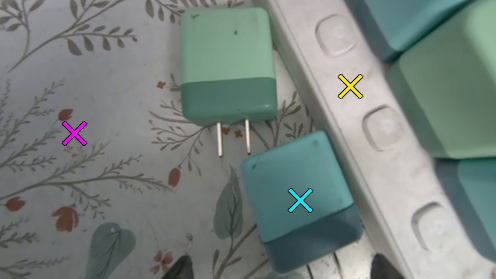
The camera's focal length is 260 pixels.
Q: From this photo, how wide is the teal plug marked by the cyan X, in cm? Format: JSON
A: {"value_cm": 4.0}
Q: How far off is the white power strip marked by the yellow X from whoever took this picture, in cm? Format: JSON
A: {"value_cm": 10.8}
